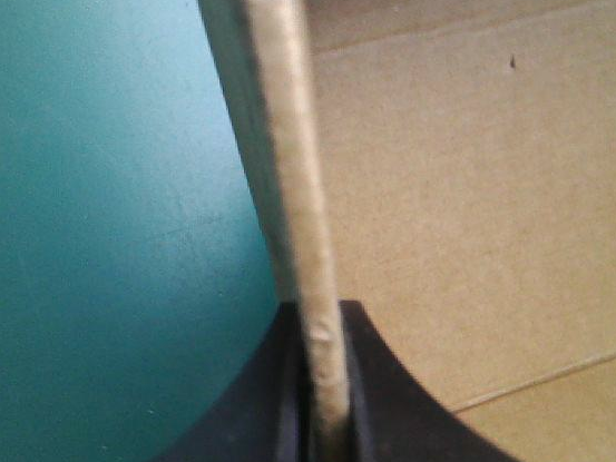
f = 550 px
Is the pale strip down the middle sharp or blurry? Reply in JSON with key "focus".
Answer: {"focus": "blurry"}
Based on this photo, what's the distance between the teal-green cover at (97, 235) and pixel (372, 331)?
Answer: 26.1 cm
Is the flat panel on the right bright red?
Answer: No, it's tan-brown.
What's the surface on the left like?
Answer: It is a plain, smooth-looking teal surface.
